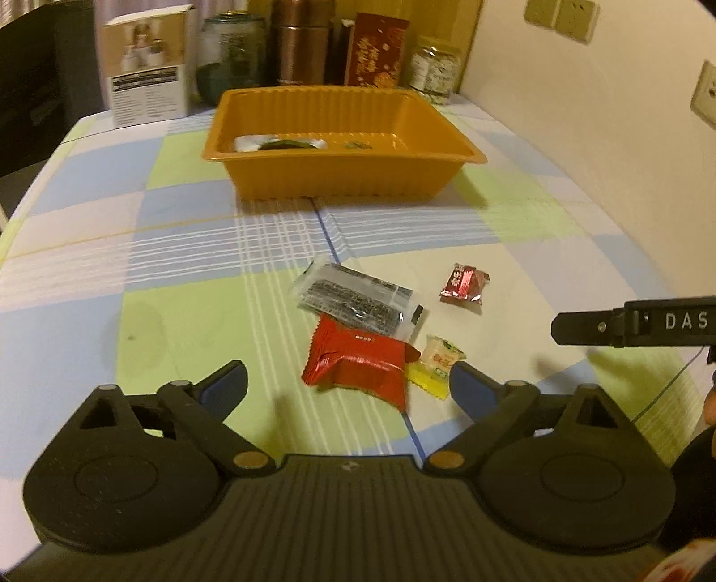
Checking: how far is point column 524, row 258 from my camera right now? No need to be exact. 31cm.
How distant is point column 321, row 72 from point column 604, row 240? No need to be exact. 53cm.
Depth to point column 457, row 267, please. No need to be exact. 27cm.
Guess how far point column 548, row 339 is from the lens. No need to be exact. 24cm.
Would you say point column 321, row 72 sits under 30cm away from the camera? No.
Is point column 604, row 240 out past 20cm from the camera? Yes.
